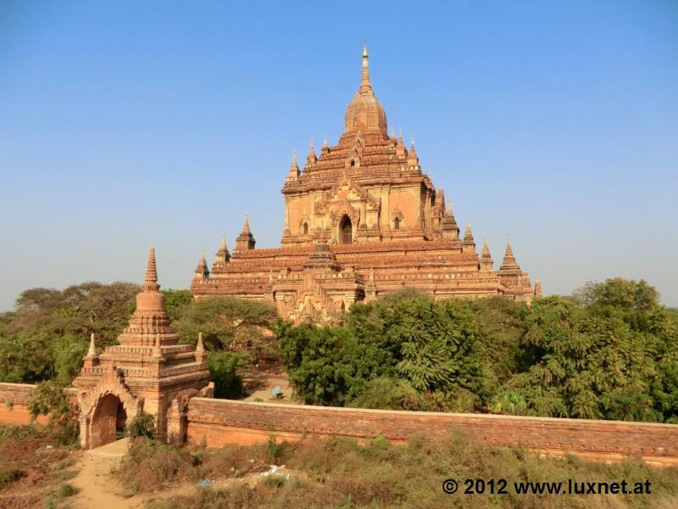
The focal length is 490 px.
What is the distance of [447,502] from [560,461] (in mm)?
3803

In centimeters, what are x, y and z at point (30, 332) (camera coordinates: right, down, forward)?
(-1746, 444, 2773)

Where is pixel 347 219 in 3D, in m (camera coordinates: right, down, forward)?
(0.71, -3.12, 43.38)

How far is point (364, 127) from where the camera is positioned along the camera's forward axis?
47969mm

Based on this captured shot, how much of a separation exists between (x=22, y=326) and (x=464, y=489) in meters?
32.7

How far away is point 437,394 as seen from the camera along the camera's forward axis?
16.5 meters

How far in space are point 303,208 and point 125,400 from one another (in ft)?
106

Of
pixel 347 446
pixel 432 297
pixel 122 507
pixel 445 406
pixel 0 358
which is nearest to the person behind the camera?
pixel 122 507

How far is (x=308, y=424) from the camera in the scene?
47.6 feet

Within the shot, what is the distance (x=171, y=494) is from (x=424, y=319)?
10.0 meters

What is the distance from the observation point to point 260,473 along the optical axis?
43.9ft

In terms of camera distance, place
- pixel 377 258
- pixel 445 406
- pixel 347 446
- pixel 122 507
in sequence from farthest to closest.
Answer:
pixel 377 258
pixel 445 406
pixel 347 446
pixel 122 507

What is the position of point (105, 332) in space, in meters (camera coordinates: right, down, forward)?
(-13.07, 4.39, 27.39)

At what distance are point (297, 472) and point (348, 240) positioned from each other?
3125cm

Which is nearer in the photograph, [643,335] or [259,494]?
[259,494]

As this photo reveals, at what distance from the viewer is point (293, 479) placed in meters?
12.6

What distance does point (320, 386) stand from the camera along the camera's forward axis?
17359 mm

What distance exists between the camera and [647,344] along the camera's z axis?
16.5 m

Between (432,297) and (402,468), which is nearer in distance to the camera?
(402,468)

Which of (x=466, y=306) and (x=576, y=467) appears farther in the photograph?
(x=466, y=306)

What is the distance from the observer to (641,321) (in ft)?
62.1

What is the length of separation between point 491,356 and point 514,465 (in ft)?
28.2

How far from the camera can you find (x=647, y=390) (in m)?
14.7
